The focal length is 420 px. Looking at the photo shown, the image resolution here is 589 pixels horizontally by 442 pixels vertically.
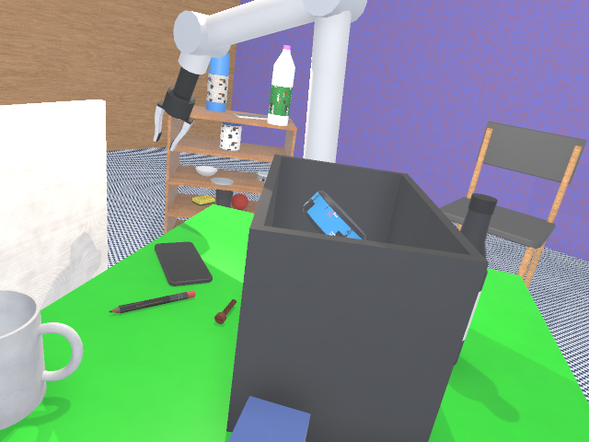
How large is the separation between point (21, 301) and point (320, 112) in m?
0.520

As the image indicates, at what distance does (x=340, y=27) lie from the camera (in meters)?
0.694

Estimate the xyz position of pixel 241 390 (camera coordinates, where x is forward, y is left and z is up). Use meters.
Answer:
(0.404, 0.051, -0.162)

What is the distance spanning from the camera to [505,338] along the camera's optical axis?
0.657m

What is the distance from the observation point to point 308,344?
15.11 inches

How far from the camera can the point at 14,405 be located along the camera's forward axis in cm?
39.0

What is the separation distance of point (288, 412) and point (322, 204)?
227 millimetres

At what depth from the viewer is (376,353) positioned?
38.5 cm

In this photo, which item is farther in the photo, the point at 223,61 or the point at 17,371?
the point at 223,61

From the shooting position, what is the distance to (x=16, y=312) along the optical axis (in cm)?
43.4

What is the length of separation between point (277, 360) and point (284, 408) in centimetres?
4.2

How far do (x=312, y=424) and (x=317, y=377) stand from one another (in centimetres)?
5.8

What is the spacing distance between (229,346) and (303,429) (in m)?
0.202

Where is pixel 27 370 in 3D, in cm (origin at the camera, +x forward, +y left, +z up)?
(39.3, 24.8, -13.9)

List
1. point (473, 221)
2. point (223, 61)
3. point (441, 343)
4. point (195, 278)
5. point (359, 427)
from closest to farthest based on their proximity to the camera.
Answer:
point (441, 343) → point (359, 427) → point (473, 221) → point (195, 278) → point (223, 61)

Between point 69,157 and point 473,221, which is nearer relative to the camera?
point 473,221

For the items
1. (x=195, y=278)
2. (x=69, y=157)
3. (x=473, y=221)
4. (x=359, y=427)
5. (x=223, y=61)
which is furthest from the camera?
(x=223, y=61)

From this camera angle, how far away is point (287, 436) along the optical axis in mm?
356

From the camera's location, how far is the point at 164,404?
443mm

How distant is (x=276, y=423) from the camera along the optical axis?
14.48 inches

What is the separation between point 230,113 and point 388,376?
165.8 cm

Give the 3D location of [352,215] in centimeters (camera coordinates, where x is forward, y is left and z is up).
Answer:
(64.5, -8.9, 0.9)

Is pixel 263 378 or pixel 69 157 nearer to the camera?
pixel 263 378
